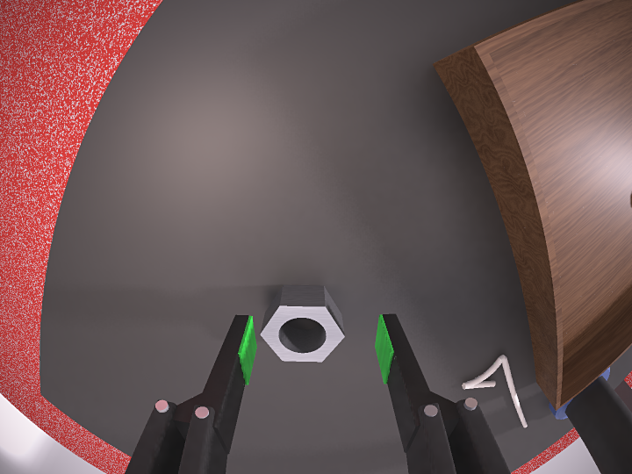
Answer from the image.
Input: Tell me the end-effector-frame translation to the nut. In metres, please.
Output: 0.01 m left, 0.02 m down, 0.02 m forward
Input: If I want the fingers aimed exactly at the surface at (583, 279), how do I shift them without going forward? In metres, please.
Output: 0.21 m right, 0.00 m up
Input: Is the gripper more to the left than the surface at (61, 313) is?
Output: No
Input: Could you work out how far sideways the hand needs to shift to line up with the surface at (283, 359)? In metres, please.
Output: 0.02 m left
